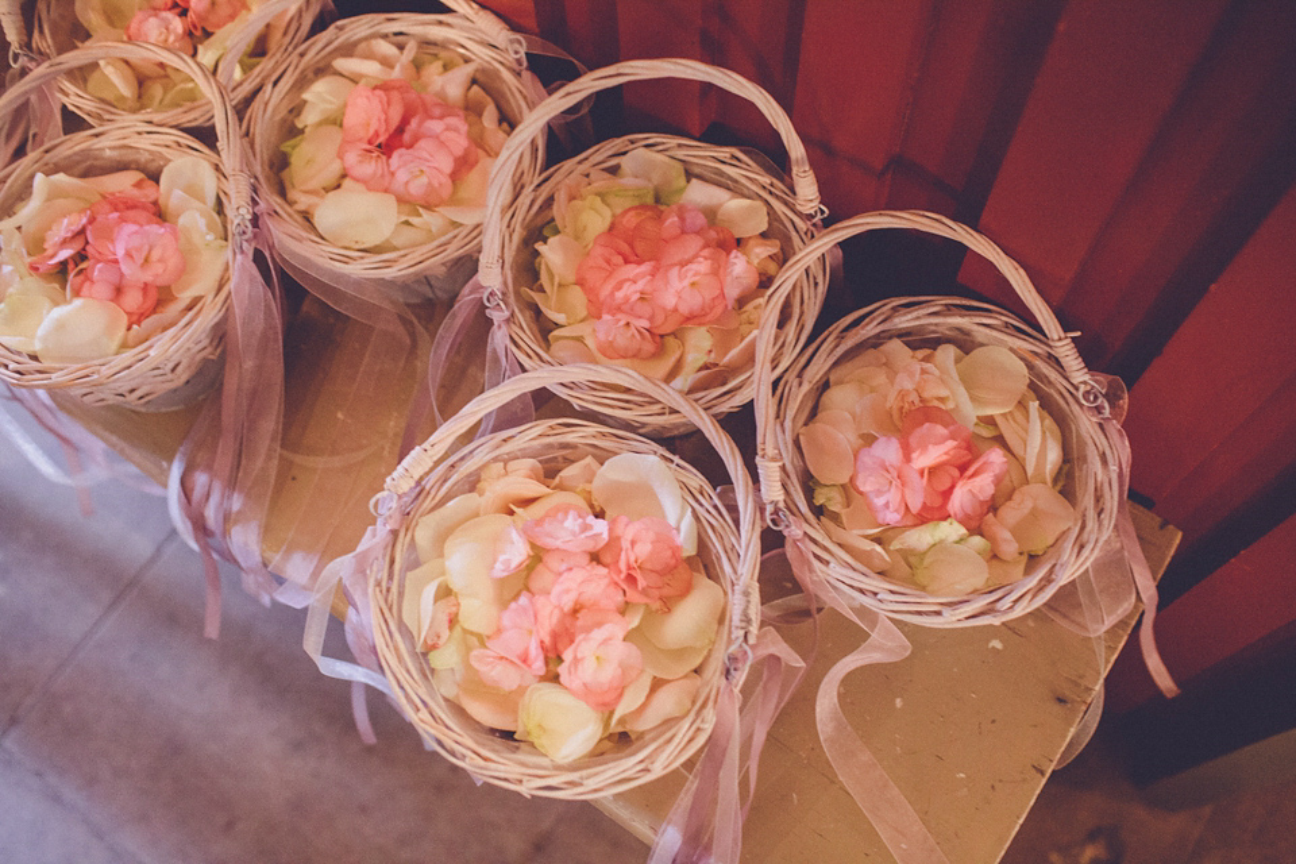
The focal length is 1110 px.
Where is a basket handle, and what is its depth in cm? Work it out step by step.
Position in the image: (620, 380)
Edge pixels: (455, 415), (755, 509)
Size in the image = √((755 - 455)² + (509 - 415)²) = 314 px
Real size ≈ 14.1 cm
Distance from the camera = focal length · real size / size in the image = 1110 · 14.1 / 314 = 49.8 cm
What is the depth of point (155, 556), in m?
0.831
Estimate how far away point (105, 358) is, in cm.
55.6
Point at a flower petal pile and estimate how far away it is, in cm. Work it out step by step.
Position in the image: (566, 602)
Edge pixels: (407, 581), (720, 621)
Size in the image = √((720 - 407)² + (621 - 581)²) = 316 px
Real size ≈ 14.7 cm
Distance from the camera = focal length · real size / size in the image = 1110 · 14.7 / 316 = 51.6 cm
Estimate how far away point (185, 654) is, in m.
0.797
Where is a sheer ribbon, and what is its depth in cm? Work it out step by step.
Position in the image: (236, 436)
Edge pixels: (212, 635), (249, 213)
Size in the image = √((249 - 212)² + (635 - 213)²) = 424 px
Real size ≈ 23.6 cm
Distance from the camera = focal length · real size / size in the image = 1110 · 23.6 / 424 = 61.8 cm
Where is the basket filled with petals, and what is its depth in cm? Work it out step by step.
Position in the image: (562, 596)
Edge pixels: (550, 369), (578, 794)
Size in the image = √((578 - 550)² + (794 - 369)²) = 426 px
Real size ≈ 19.9 cm
Distance from the camera = focal length · real size / size in the image = 1110 · 19.9 / 426 = 51.9 cm
